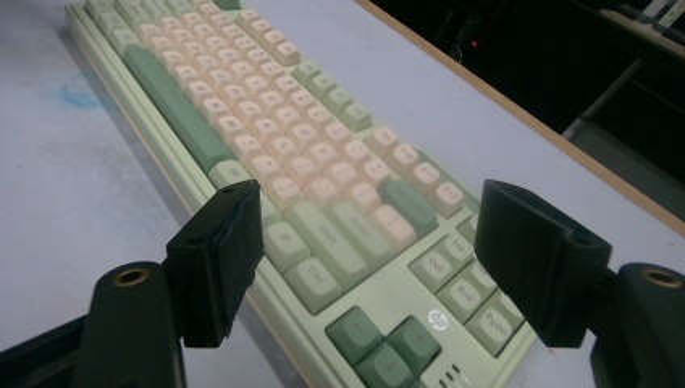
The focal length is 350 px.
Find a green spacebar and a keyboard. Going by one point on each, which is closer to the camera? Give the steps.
Green spacebar: at (201, 141), depth ≈ 19.2 cm
Keyboard: at (383, 307), depth ≈ 16.3 cm
Comparison: 16.3 < 19.2
Closer to the camera: keyboard
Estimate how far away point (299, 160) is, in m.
0.203
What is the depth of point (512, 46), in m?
1.660
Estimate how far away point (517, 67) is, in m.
1.647
